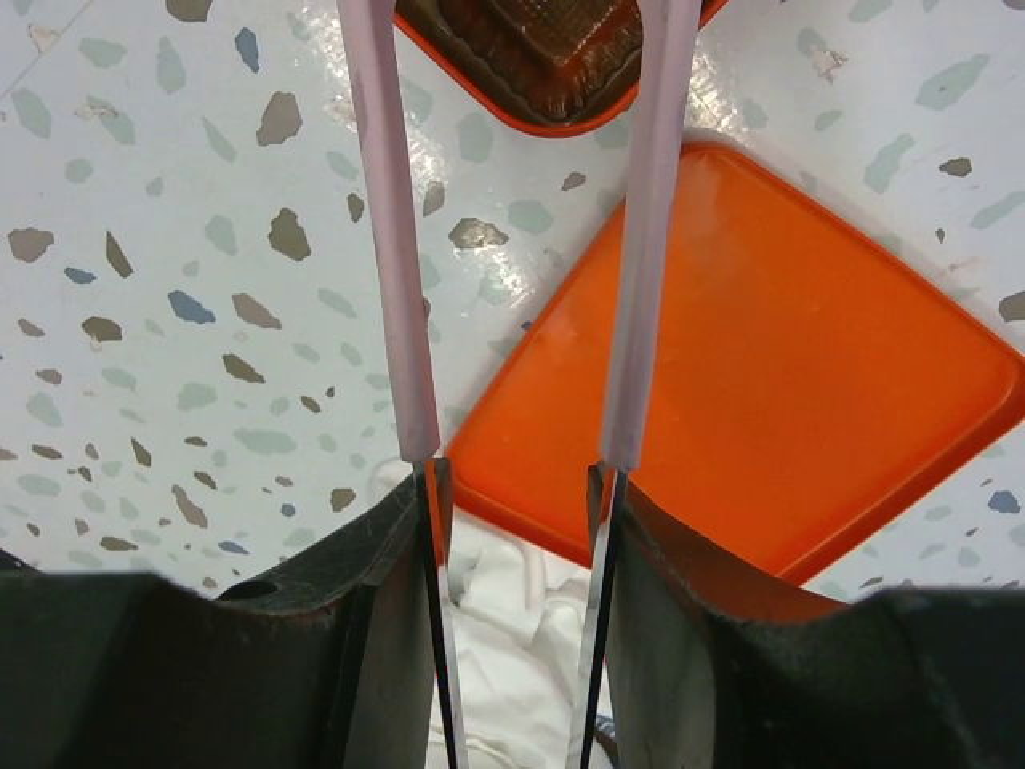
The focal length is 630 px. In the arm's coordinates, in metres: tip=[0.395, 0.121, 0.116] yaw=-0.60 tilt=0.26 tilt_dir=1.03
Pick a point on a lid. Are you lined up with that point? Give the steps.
Lid: at (827, 385)
Going straight down, the gripper lands at: (526, 278)
Gap right in the image ≈ 0.121 m
Gap up in the image ≈ -0.043 m
Image right, in the arm's axes = (cos(yaw), sin(yaw)) = (cos(-0.60), sin(-0.60)) = (0.825, -0.565)
Image up, in the arm's axes = (-sin(yaw), cos(yaw)) = (0.565, 0.825)
Move = gap right × image right + gap up × image up = 0.121 × (0.825, -0.565) + (-0.043) × (0.565, 0.825) = (0.076, -0.104) m
New position = tip + move = (0.395, 0.121) + (0.076, -0.104) = (0.471, 0.017) m
Length of the move = √(0.076² + (-0.104)²) = 0.129 m
Lined up (within 0.02 m)? 0.129 ≥ 0.02, so no
